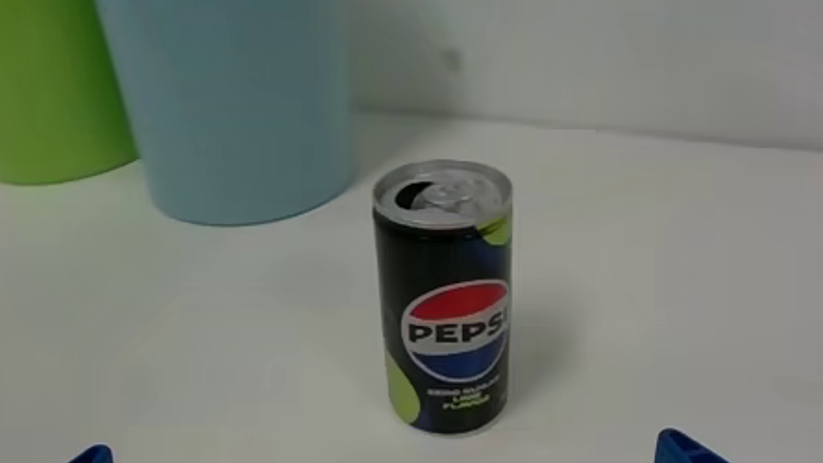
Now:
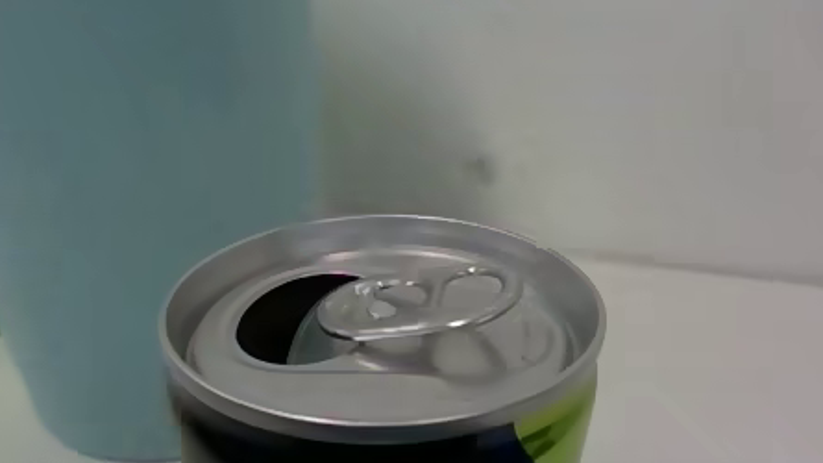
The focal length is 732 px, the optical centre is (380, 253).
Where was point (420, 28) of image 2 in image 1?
out of view
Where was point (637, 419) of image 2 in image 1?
[540, 201]
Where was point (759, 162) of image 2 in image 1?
[639, 46]
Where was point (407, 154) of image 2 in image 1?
[401, 47]
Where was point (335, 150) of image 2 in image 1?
[349, 46]
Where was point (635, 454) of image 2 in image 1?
[534, 216]
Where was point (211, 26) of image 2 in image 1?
out of view
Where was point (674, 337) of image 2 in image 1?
[575, 162]
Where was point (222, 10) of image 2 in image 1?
out of view
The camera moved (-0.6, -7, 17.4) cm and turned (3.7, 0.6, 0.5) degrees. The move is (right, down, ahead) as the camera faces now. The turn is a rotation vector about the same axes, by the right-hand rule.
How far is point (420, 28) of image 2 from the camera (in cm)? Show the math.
In image 1: out of view, so can't triangulate
Depth ≈ 38.2 cm
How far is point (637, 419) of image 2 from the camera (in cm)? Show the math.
In image 1: (540, 201)
Lens distortion: small
Corrected for the turn = (540, 201) rotated by (-3.7, -0.6, -0.5) degrees = (531, 247)
Shift in y = 247 − 419 = -172 px
Pixels from centre = 247 − 253 = -6 px
Depth = (focal length × move down − pixels from centre × move ahead) / shift = (732 × (-7) − (-6) × 17.4) / (-172) = (-5124 − (-104.4)) / (-172) = -5019.6 / (-172) = 29.2 cm
